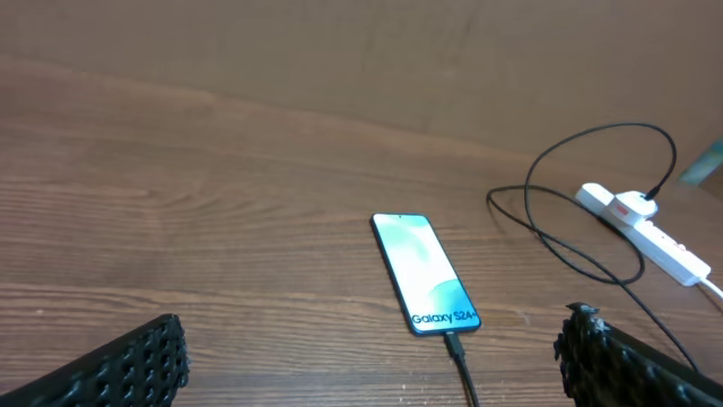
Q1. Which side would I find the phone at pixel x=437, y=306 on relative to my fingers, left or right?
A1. right

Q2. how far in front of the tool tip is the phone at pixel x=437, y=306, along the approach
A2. approximately 0.203 metres

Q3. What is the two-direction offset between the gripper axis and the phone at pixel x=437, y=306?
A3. right by 0.073 metres, then down by 0.172 metres

